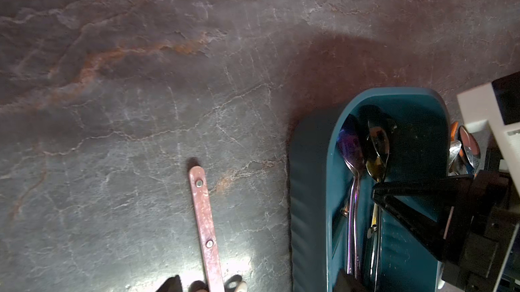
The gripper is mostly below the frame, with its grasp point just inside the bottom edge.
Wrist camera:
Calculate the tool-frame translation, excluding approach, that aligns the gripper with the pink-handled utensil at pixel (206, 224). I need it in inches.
left 1.6 inches, down 1.3 inches
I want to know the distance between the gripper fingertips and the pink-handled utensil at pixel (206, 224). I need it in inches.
3.5 inches
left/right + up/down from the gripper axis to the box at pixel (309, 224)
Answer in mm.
right 40 millimeters, down 39 millimeters
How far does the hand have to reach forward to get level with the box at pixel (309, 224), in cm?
7.9 centimeters
